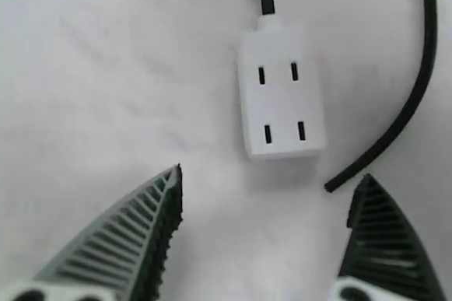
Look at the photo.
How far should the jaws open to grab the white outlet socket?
0.033 metres
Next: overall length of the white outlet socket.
0.062 metres
